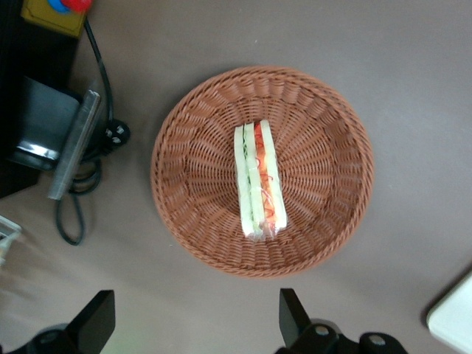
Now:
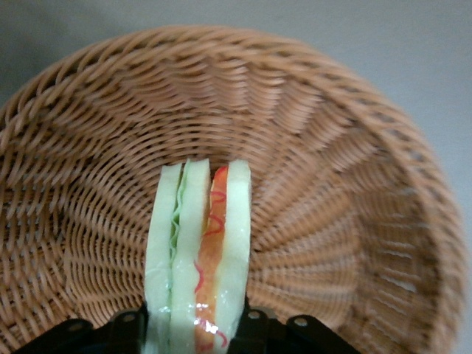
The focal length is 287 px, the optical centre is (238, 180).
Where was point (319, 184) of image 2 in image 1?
[307, 125]
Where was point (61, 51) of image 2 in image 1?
[178, 81]
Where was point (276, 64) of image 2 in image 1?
[281, 77]
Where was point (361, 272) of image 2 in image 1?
[333, 167]
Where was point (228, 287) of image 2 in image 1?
[274, 164]
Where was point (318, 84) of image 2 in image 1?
[298, 83]
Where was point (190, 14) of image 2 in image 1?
[236, 55]
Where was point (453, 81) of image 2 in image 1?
[365, 67]
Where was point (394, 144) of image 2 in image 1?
[332, 102]
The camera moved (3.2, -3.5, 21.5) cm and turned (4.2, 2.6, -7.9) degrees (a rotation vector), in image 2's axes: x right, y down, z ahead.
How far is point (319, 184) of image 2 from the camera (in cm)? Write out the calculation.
In image 1: (307, 125)
Lens distortion: small
Without the rotation = (307, 125) rotated by (-4.2, -2.6, 7.9) degrees = (298, 156)
Disparity in y = 156 − 184 = -28 px
Pixels from centre = 156 − 180 = -24 px
Depth = (focal length × move down − pixels from centre × move ahead) ÷ disparity = (287 × (-3.5) − (-24) × 21.5) ÷ (-28) = (-1004.5 − (-516)) ÷ (-28) = -488.5 ÷ (-28) = 17.4 cm
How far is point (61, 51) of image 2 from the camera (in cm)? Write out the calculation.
In image 1: (178, 81)
Lens distortion: small
Without the rotation = (178, 81) rotated by (-4.2, -2.6, 7.9) degrees = (178, 95)
Disparity in x = 178 − 61 = 117 px
Pixels from centre = 178 − 238 = -60 px
Depth = (focal length × move right − pixels from centre × move ahead) ÷ disparity = (287 × 3.2 − (-60) × 21.5) ÷ 117 = (918.4 − (-1290)) ÷ 117 = 2208.4 ÷ 117 = 18.9 cm
